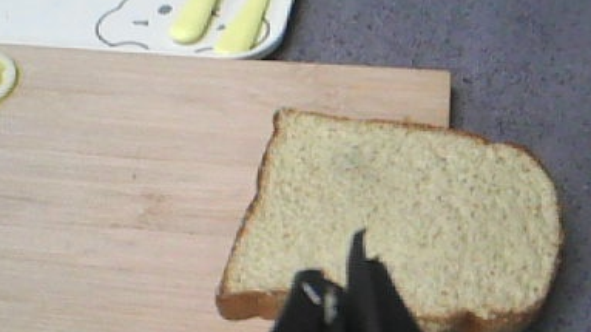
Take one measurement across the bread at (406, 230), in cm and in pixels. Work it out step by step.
Real size: about 13.8 cm
Endpoints: (248, 213), (559, 248)
Apparent size = sqrt((559 - 248)^2 + (248 - 213)^2) = 313 px
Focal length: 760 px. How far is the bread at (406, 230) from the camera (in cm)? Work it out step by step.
Distance = focal length * real size / apparent size = 760 * 13.8 / 313 = 33.5 cm
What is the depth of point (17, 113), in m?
0.426
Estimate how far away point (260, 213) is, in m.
0.347
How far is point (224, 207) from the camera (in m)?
0.374
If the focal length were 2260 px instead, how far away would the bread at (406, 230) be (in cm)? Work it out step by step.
Distance = focal length * real size / apparent size = 2260 * 13.8 / 313 = 99.6 cm
